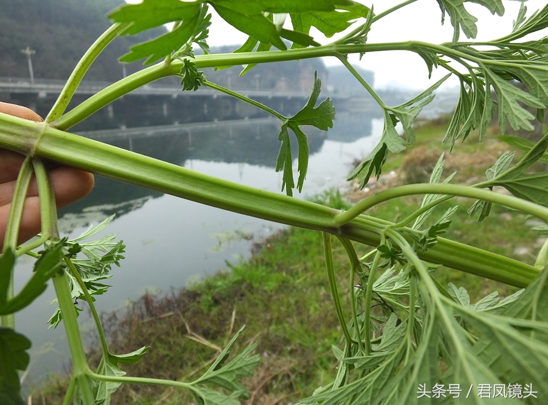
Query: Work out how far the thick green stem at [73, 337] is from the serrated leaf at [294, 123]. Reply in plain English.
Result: Straight-line distance, the thick green stem at [73, 337] to the serrated leaf at [294, 123]: 5.1 in.
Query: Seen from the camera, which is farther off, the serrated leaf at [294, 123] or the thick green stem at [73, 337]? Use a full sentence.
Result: Between the serrated leaf at [294, 123] and the thick green stem at [73, 337], the object deeper in the scene is the serrated leaf.
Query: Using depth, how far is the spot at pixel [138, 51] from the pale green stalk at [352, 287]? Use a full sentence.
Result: From the spot at pixel [138, 51] to the pale green stalk at [352, 287] it is 5.1 in.
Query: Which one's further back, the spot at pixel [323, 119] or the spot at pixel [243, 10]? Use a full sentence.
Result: Comparing the spot at pixel [243, 10] and the spot at pixel [323, 119], the more distant object is the spot at pixel [323, 119].
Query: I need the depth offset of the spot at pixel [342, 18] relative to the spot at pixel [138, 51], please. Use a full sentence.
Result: The distance from the camera to the spot at pixel [342, 18] minus the distance to the spot at pixel [138, 51] comes out to 2.0 in.
